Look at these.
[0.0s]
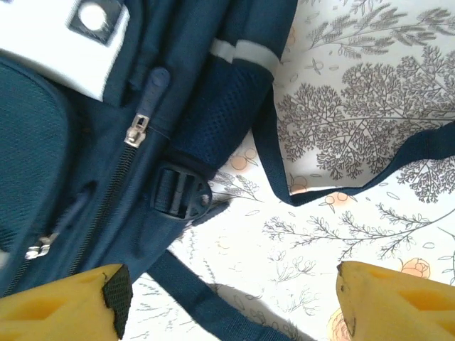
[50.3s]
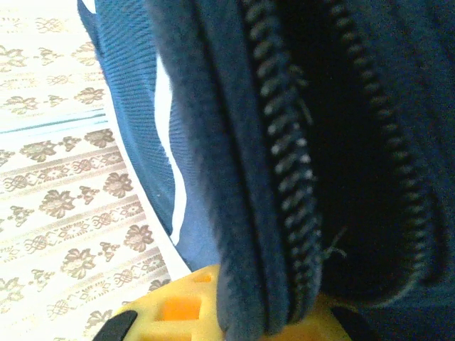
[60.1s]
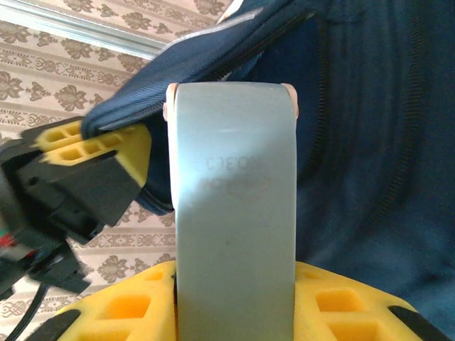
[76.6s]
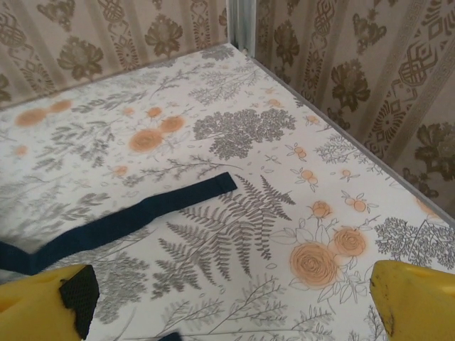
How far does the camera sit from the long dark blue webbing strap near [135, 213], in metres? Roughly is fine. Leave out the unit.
0.27
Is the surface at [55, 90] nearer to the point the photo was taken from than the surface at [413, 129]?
nope
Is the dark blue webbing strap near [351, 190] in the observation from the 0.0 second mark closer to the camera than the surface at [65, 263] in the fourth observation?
yep
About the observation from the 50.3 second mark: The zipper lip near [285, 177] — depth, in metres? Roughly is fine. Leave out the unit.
0.05
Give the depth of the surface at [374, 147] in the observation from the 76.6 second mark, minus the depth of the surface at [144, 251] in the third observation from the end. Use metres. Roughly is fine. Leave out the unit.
-0.30
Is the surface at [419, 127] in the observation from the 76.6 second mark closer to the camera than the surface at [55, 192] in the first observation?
nope
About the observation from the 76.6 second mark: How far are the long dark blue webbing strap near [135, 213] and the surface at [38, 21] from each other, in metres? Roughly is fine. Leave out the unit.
0.32
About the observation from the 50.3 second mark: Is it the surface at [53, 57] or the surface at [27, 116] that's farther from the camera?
surface at [27, 116]
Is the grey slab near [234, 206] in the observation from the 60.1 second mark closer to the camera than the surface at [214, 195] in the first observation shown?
yep
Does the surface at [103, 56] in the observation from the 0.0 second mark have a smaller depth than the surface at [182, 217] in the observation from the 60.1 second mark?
nope
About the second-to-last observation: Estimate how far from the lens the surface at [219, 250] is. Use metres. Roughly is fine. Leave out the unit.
0.07
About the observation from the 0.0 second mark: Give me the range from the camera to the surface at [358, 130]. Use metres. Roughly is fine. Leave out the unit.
0.20
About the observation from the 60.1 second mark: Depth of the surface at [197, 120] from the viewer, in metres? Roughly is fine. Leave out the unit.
0.07
